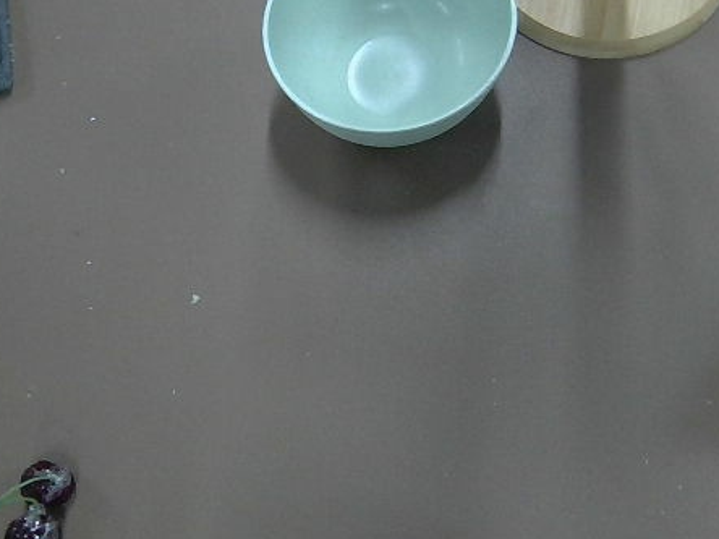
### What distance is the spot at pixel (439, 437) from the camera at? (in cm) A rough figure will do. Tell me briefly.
In camera coordinates, the spot at pixel (439, 437) has a depth of 38 centimeters.

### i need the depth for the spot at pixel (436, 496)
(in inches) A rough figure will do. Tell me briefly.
The camera sees the spot at pixel (436, 496) at a depth of 15 inches.

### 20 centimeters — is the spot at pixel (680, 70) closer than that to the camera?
no

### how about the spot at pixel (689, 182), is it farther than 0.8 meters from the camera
no

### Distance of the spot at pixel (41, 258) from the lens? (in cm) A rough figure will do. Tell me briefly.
In camera coordinates, the spot at pixel (41, 258) has a depth of 44 centimeters.

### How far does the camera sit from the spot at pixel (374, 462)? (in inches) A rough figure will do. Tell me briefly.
The camera is separated from the spot at pixel (374, 462) by 15 inches.

